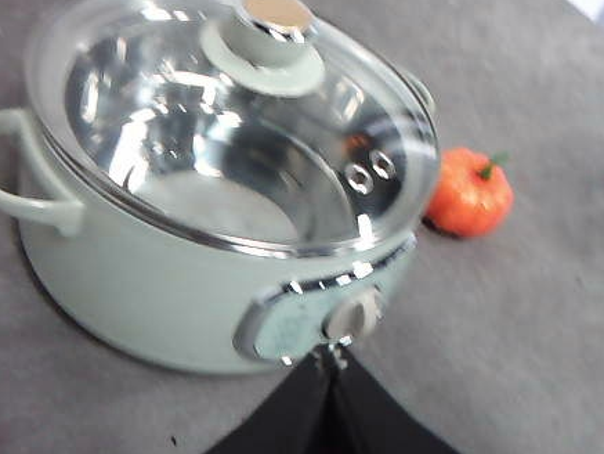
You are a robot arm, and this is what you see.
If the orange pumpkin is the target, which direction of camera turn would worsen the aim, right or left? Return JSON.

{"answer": "left"}

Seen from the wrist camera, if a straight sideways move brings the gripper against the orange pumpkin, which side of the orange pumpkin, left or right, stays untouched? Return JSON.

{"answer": "right"}

